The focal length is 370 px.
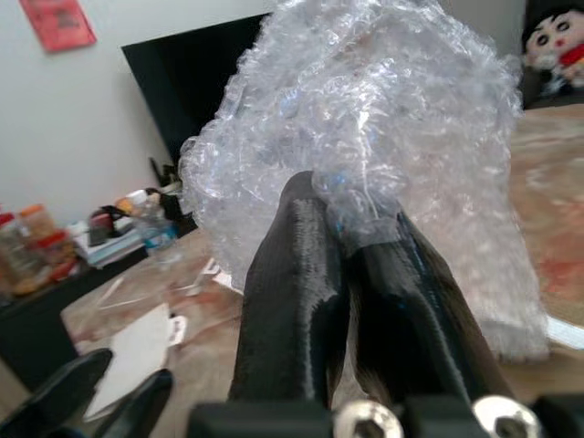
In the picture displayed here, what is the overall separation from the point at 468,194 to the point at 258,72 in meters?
0.079

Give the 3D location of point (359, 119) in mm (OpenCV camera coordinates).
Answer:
(16, -24, 88)

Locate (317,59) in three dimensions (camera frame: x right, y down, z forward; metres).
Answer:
(0.007, -0.047, 0.108)

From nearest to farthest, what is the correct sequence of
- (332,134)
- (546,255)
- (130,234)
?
(332,134), (546,255), (130,234)

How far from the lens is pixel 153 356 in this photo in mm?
388

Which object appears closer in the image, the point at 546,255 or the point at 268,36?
the point at 268,36

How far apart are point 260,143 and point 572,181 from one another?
0.508 meters

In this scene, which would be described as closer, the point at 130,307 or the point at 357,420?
the point at 357,420

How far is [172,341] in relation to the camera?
41.5 centimetres

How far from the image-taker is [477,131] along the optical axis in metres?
0.113

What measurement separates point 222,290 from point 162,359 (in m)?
0.145

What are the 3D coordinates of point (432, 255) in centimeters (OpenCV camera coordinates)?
(2.6, 0.7, 6.7)

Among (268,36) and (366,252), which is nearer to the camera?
(366,252)

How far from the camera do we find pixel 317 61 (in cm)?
10.7

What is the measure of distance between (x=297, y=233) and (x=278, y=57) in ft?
0.264

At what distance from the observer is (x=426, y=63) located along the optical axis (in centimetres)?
10.6

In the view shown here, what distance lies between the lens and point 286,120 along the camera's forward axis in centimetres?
10.4

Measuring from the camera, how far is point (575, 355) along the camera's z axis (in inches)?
9.32

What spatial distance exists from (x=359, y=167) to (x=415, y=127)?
0.038 meters

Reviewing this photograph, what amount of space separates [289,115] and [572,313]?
0.292 metres

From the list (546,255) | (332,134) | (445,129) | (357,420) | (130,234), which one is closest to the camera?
(357,420)

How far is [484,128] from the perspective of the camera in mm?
114

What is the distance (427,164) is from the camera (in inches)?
4.11
